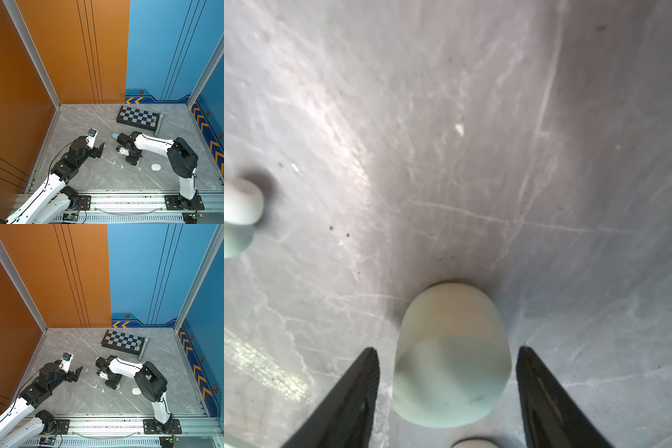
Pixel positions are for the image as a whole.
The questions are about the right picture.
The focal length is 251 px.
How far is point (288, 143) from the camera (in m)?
0.070
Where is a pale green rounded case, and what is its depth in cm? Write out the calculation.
Location: (450, 361)
Edge pixels: (396, 350), (510, 361)
Apparent span = √((510 − 396)² + (361 − 350)²) = 115 px
Real span ≈ 3.7 cm
Distance = focal length × real span / apparent span = 251 × 3.7 / 115 = 8.1 cm
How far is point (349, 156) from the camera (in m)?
0.072
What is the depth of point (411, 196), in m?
0.079
